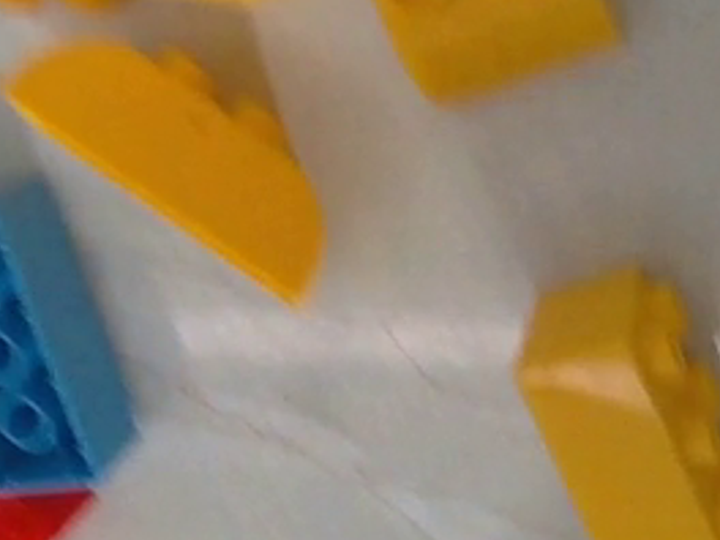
> The yellow brick near (137, 118) — how wide is it in reality in centimeters?
2.1
> length the yellow brick near (137, 118) please
Give it in centimeters.
5.6
